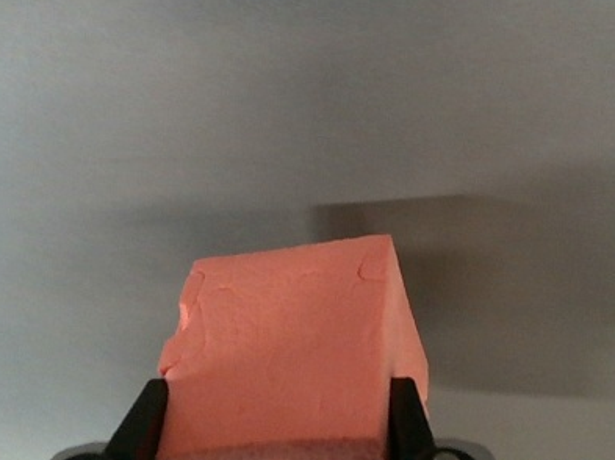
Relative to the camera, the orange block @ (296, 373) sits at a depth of 5.5 in.
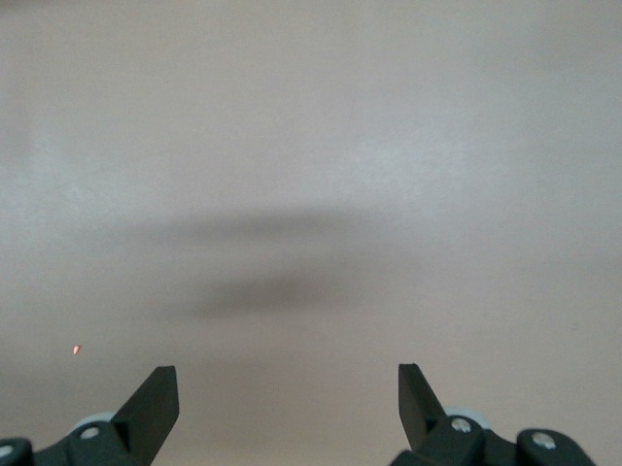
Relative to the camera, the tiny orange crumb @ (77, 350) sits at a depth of 20.6 in.
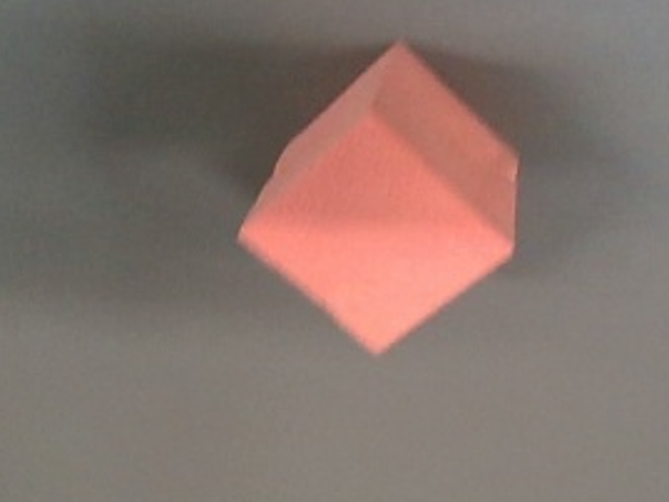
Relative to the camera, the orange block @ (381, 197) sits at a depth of 11.0 in.
